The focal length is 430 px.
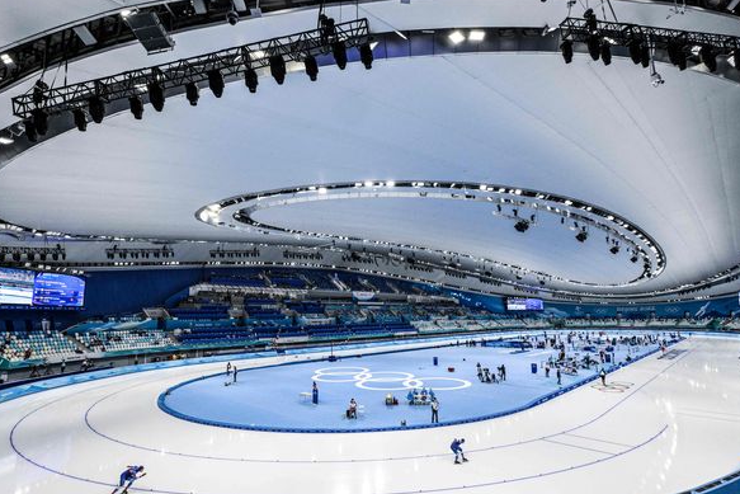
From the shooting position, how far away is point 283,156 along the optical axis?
17182 millimetres

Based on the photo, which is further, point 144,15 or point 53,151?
point 53,151

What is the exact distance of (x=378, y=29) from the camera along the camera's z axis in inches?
369

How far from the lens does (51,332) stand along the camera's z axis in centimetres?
3323

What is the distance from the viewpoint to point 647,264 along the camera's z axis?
40.1m

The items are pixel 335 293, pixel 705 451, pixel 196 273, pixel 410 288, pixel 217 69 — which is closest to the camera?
pixel 217 69

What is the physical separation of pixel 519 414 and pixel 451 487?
26.8ft

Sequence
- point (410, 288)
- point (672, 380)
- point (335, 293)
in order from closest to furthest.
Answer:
point (672, 380) < point (335, 293) < point (410, 288)

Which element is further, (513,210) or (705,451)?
(513,210)

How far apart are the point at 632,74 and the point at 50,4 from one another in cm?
1166

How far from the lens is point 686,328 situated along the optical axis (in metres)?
66.0

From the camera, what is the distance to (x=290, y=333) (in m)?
47.2

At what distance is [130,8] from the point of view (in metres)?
7.86

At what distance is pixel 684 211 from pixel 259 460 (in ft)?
71.8

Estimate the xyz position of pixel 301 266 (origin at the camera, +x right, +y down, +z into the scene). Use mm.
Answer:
(-9120, 2680, 58727)

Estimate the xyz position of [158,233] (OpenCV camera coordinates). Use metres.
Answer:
(-15.17, -0.93, 31.98)

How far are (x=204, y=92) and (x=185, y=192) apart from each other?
1045 centimetres

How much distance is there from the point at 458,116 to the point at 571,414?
39.9 feet

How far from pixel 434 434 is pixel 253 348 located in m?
29.3

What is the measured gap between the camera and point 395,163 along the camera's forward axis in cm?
1825

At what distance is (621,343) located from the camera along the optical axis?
153 ft

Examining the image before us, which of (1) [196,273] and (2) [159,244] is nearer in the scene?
(2) [159,244]

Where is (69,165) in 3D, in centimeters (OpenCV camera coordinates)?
(-1092, -291, 1648)
